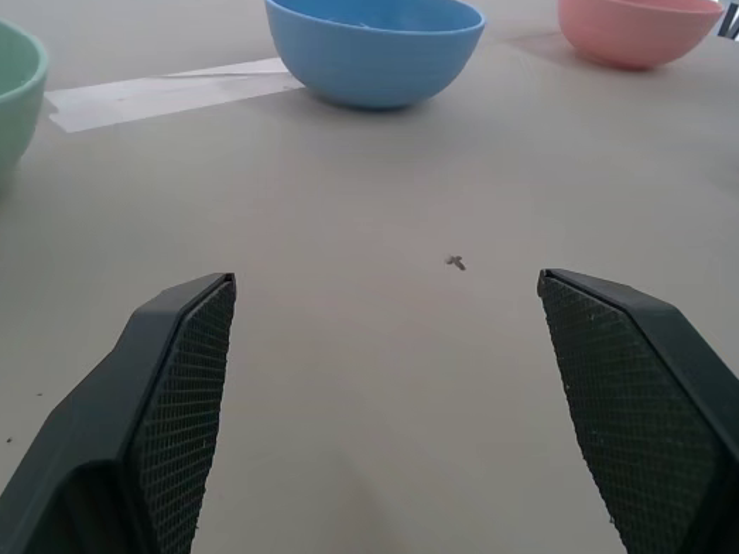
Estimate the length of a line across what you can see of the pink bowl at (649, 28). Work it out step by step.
True span ≈ 12.1 cm
Endpoints: (558, 10), (702, 39)
Span in the image = √((702 − 558)² + (39 − 10)²) = 147 px
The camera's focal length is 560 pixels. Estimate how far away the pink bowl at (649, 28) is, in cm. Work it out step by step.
Distance = focal length × true span ÷ span in the image = 560 × 12.1 ÷ 147 = 46.1 cm
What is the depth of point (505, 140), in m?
0.330
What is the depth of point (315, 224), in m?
0.236
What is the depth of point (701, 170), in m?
0.327
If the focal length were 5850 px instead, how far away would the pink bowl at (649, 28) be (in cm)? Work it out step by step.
Distance = focal length × true span ÷ span in the image = 5850 × 12.1 ÷ 147 = 481.5 cm
